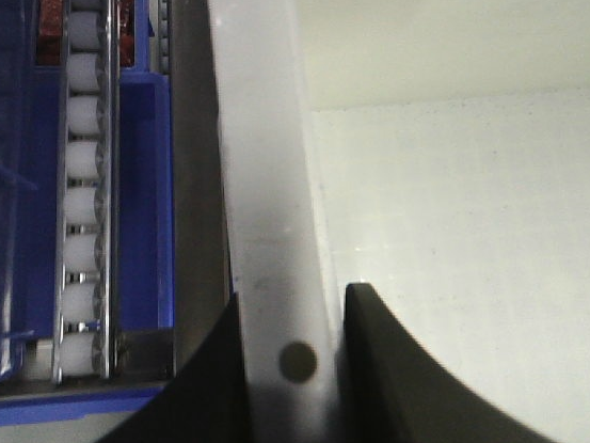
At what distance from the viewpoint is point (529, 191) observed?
12.24 inches

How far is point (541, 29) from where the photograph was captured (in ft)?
0.85

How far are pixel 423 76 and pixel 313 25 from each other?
3.65 inches

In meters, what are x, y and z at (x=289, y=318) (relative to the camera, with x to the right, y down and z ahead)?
(-0.001, 0.016, 0.088)

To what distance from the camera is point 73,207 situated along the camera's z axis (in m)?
0.43

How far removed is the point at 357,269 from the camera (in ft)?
1.06

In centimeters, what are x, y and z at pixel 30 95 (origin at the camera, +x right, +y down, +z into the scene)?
(-22.3, -10.6, 44.4)

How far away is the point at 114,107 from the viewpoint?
0.47 metres

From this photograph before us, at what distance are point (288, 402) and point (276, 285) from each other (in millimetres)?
19

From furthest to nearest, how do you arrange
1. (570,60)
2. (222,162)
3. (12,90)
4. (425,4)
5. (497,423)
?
(12,90)
(570,60)
(425,4)
(222,162)
(497,423)

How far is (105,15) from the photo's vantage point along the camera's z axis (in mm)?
472

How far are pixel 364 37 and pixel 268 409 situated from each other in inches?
7.72

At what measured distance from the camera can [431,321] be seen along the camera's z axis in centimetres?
31.1

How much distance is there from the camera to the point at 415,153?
31.4 centimetres

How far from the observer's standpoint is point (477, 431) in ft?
0.22

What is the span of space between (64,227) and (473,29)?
13.26 inches

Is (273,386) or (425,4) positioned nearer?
(273,386)

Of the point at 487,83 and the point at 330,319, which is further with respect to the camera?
the point at 487,83

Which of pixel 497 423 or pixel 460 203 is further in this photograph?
pixel 460 203

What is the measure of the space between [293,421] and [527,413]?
0.26 metres

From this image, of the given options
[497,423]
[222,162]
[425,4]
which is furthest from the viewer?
[425,4]

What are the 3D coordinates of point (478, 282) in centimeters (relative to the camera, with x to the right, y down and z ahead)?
(10.6, 3.5, 30.9)

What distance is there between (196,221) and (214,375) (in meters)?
0.27
